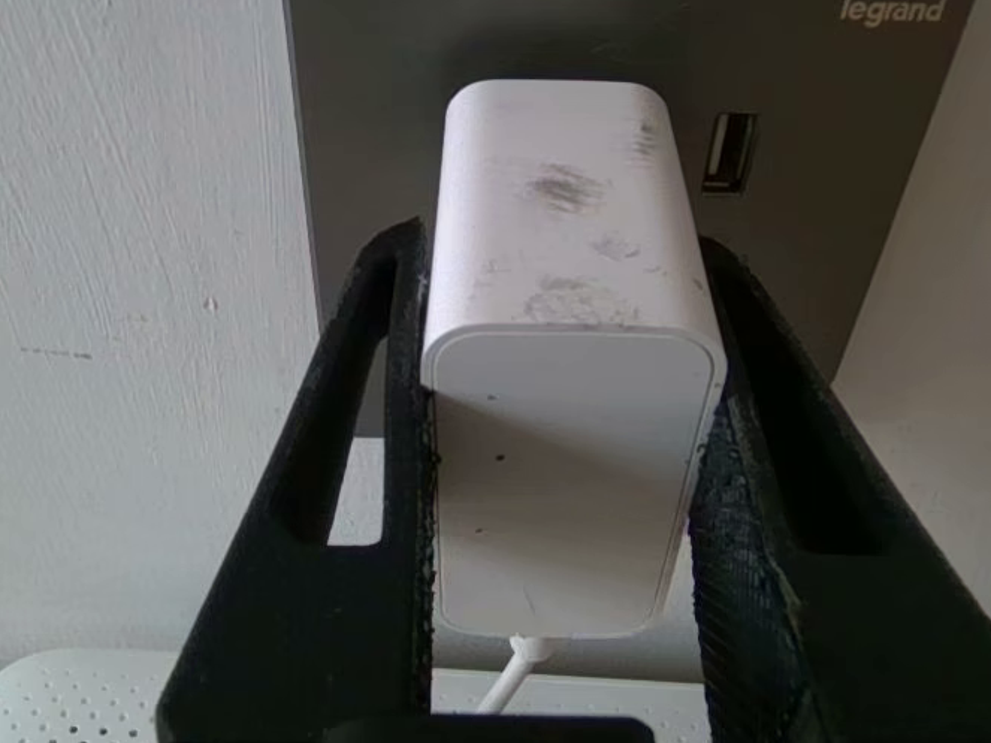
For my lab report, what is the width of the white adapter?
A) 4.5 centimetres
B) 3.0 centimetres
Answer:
B) 3.0 centimetres
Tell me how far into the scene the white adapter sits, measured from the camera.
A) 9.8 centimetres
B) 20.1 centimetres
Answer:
A) 9.8 centimetres
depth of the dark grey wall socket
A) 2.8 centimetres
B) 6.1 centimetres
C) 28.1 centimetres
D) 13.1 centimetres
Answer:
D) 13.1 centimetres
